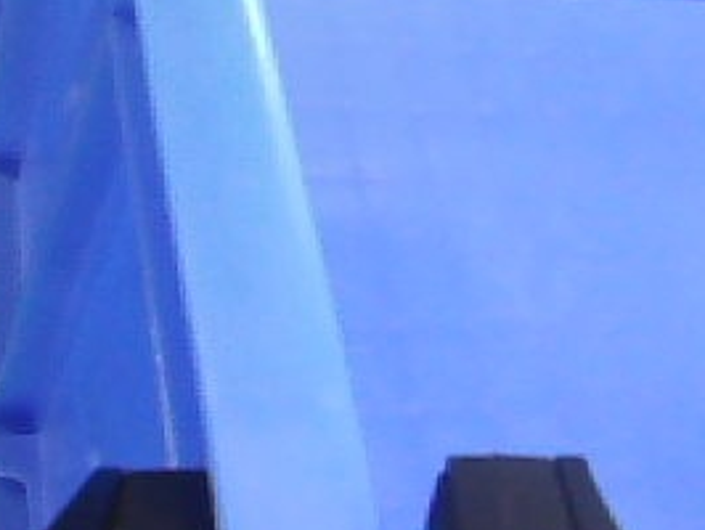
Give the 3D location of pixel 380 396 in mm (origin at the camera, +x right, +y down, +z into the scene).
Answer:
(7, 34, 348)

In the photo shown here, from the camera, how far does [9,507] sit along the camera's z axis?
0.26 meters

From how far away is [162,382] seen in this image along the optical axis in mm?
137

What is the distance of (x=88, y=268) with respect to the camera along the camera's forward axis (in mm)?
198

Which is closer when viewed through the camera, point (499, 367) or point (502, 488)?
point (502, 488)

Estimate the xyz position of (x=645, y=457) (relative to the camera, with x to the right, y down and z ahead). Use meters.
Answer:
(0.068, 0.044, 0.312)

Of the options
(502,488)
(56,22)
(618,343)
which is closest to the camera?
(502,488)

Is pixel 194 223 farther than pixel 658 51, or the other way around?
pixel 658 51

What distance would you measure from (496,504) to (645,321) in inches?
9.47

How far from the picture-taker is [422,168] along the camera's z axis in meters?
0.35

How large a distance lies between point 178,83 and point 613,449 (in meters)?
0.22

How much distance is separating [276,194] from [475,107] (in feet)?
0.84

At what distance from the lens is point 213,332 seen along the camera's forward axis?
4.27 inches

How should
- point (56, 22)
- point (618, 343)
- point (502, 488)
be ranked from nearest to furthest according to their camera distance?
point (502, 488), point (56, 22), point (618, 343)

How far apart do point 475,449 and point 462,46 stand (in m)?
0.11

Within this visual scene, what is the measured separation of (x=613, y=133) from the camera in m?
0.38

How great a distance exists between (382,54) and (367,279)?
67 millimetres

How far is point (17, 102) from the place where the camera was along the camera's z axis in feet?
0.87

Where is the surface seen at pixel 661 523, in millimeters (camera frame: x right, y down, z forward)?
(74, 61, 324)

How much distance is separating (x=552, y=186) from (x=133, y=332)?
21.1cm

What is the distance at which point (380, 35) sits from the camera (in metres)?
0.37

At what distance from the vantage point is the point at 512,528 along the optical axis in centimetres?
9.8

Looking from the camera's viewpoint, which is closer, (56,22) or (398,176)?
(56,22)
